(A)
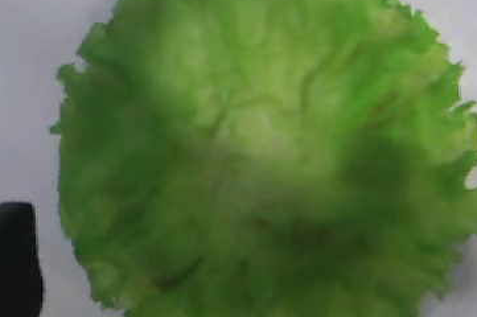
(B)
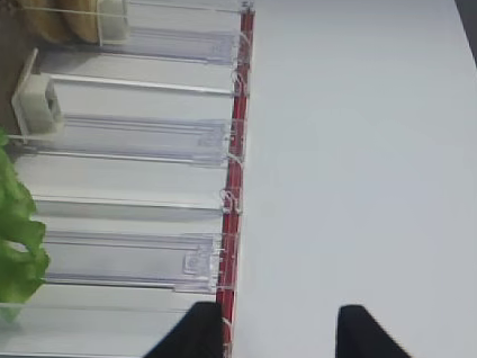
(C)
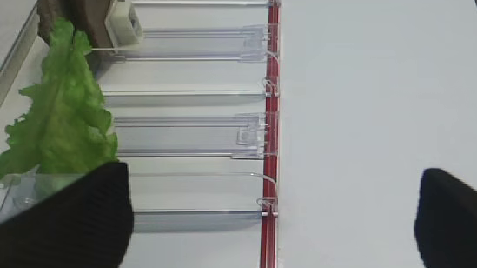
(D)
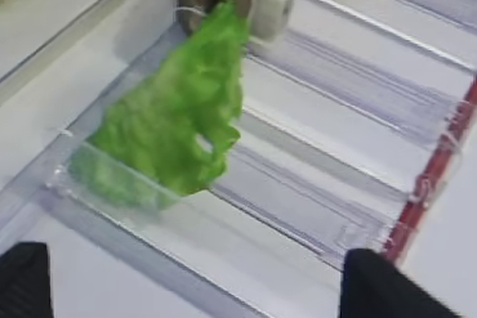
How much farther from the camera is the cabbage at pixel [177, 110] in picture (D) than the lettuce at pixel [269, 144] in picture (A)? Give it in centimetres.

12.2

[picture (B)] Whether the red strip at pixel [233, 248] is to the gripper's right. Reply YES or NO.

NO.

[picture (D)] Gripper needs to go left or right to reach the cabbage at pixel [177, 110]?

left

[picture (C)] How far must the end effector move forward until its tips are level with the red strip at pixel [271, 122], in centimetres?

20.7

